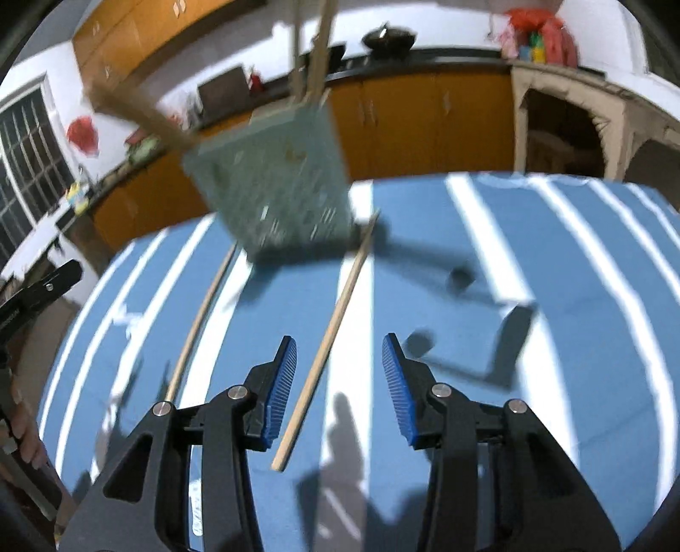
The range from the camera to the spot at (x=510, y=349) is 6 in.
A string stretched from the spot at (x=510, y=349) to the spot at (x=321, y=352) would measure 5 in.
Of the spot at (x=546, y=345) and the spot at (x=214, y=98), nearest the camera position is the spot at (x=546, y=345).
